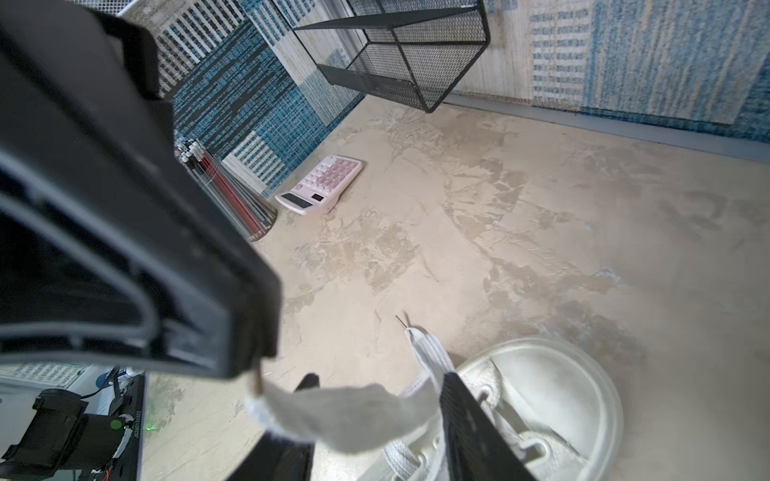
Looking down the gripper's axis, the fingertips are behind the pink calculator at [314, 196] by 40.3 cm.
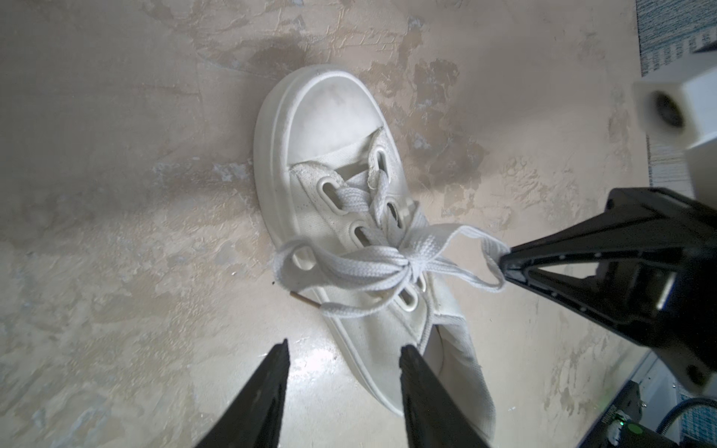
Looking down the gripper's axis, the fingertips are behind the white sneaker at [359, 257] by 3.7 cm.
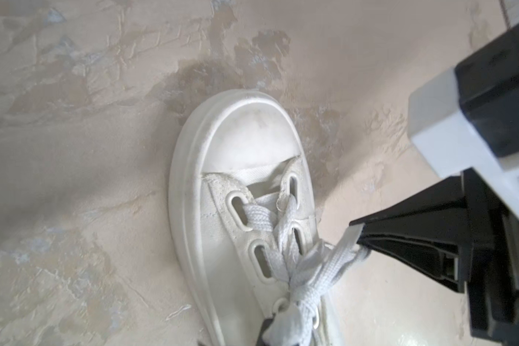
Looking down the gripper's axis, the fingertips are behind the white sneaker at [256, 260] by 4.9 cm.
